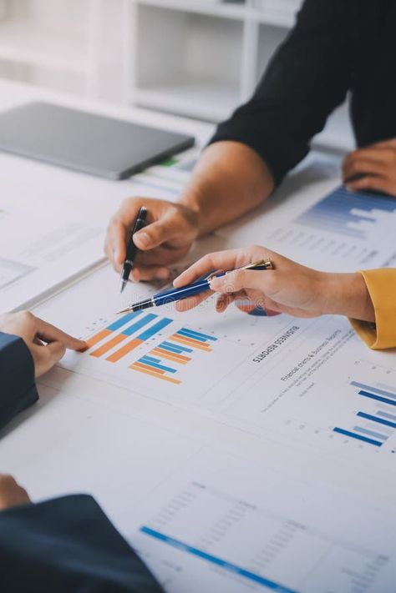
Prompt: What distance is the black ballpoint pen near (132, 248) from the camera at?
Response: 115.0 centimetres.

Prompt: Is the blue and silver pen near (189, 289) at a shallower depth than the surface at (388, 39)? (yes/no)
Response: Yes.

Prompt: Estimate, in the real 3D scene, the distance from the blue and silver pen near (189, 289) to the black ballpoint pen near (132, 248).
Response: 9.4 centimetres.

Prompt: distance from camera to the surface at (348, 429)?
Response: 96.0 centimetres.

